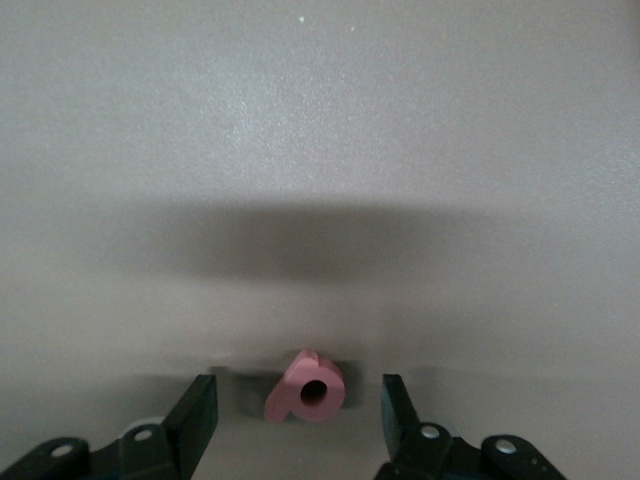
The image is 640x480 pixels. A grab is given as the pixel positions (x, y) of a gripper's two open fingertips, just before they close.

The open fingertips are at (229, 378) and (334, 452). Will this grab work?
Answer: No

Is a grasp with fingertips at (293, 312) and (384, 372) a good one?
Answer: No

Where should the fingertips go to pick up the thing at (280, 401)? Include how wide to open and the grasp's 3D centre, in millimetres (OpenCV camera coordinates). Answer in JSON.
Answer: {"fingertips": [[259, 361], [352, 423]], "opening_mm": 48, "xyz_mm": [-7, 62, 161]}

